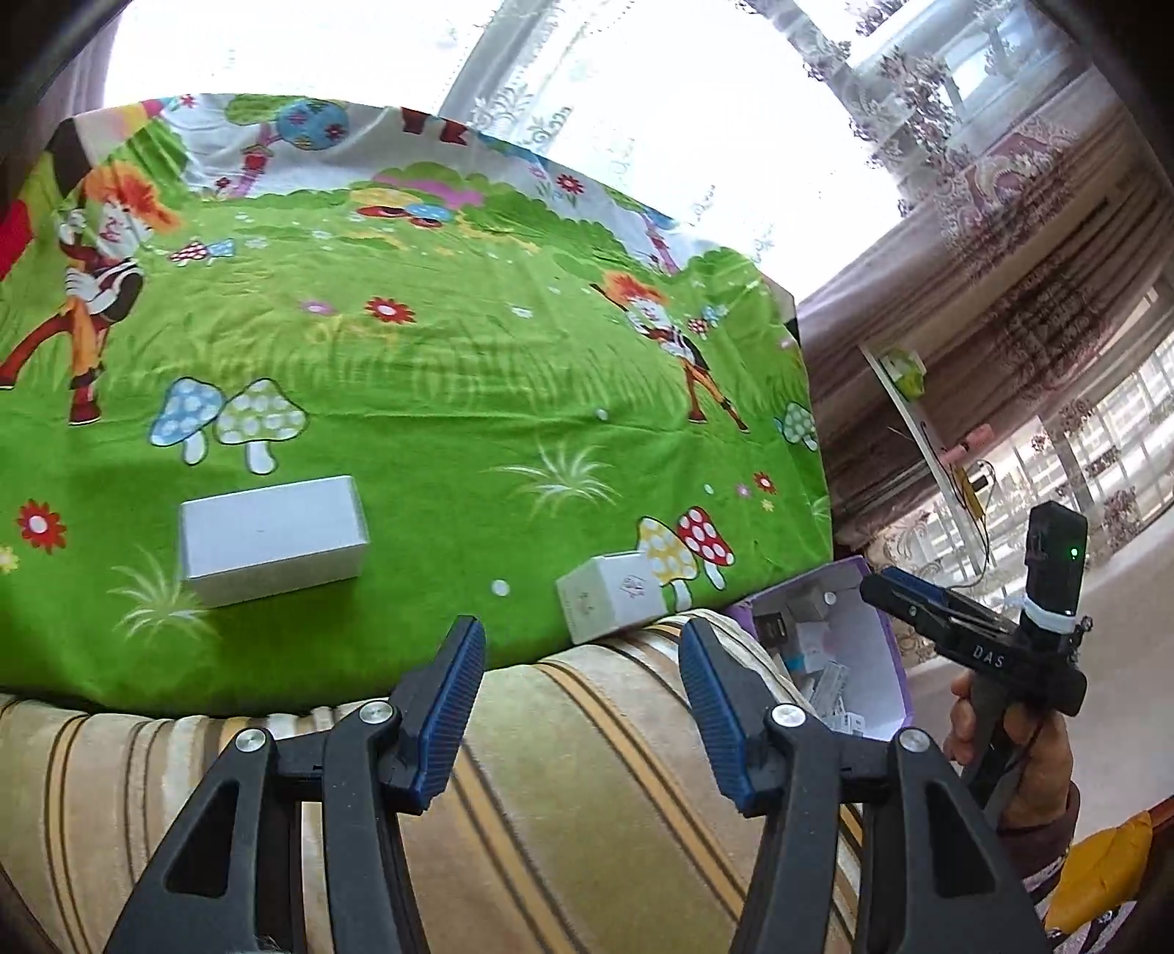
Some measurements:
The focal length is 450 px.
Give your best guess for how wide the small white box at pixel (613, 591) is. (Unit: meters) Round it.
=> ~0.06m
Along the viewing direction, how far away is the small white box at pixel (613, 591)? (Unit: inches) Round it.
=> ~9in
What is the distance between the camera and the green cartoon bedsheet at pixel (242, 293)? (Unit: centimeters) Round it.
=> ~24cm
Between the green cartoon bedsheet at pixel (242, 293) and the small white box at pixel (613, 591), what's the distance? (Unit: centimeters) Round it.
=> ~34cm
